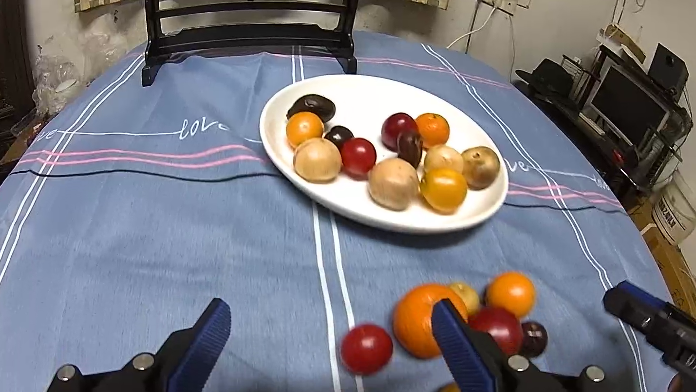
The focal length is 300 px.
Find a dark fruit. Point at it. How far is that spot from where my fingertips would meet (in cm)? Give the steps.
Where the fingertips would meet: pixel (328, 298), depth ≈ 13.1 cm
Dark fruit: pixel (398, 123), depth ≈ 28.1 cm
Forward = object depth − fingertip depth = 28.1 − 13.1 = 15.0 cm
Right of the fingertips ≈ 6.9 cm
Down from the fingertips ≈ -13.1 cm
Straight-line distance = √(forward² + right² + down²) = √(15.0² + 6.9² + (-13.1)²) = 21.1 cm
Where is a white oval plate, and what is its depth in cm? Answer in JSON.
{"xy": [363, 101], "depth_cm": 35.3}
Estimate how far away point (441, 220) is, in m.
0.245
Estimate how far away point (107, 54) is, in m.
0.853
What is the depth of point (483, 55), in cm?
107.5
